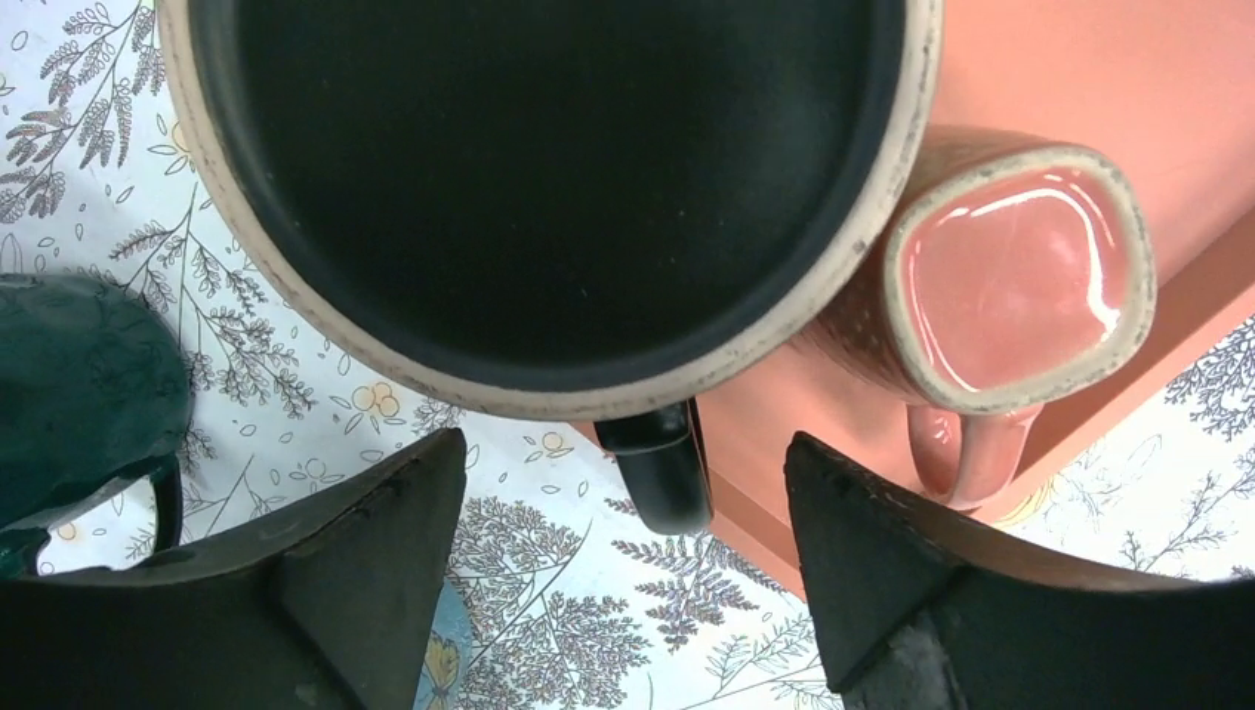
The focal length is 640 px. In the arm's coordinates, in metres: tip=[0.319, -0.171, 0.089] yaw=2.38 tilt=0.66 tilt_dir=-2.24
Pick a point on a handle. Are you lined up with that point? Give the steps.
Handle: at (656, 443)
Spot straight below the gripper: (621, 441)
Offset right in the picture: about 0.010 m
Offset up in the picture: about 0.013 m
Picture right, in the arm's axes = (cos(yaw), sin(yaw)) = (cos(2.38), sin(2.38)) = (-0.724, 0.690)
Picture up, in the arm's axes = (-sin(yaw), cos(yaw)) = (-0.690, -0.724)
Move = offset right * picture right + offset up * picture up = 0.010 * (-0.724, 0.690) + 0.013 * (-0.690, -0.724) = (-0.016, -0.003) m
Goal = tip + move = (0.319, -0.171) + (-0.016, -0.003) = (0.303, -0.174) m
Distance to move = sqrt((-0.016)^2 + (-0.003)^2) = 0.016 m
Lined up (within 0.02 m)? 0.016 < 0.02, so yes
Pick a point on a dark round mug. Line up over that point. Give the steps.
Dark round mug: at (555, 193)
Spot straight below the gripper: (621, 441)
Offset right in the picture: about -0.004 m
Offset up in the picture: about 0.054 m
Picture right, in the arm's axes = (cos(yaw), sin(yaw)) = (cos(2.38), sin(2.38)) = (-0.724, 0.690)
Picture up, in the arm's axes = (-sin(yaw), cos(yaw)) = (-0.690, -0.724)
Move = offset right * picture right + offset up * picture up = -0.004 * (-0.724, 0.690) + 0.054 * (-0.690, -0.724) = (-0.034, -0.042) m
Goal = tip + move = (0.319, -0.171) + (-0.034, -0.042) = (0.285, -0.213) m
Distance to move = sqrt((-0.034)^2 + (-0.042)^2) = 0.054 m
Lined up to begin with (within 0.02 m)? 0.054 >= 0.02, so no
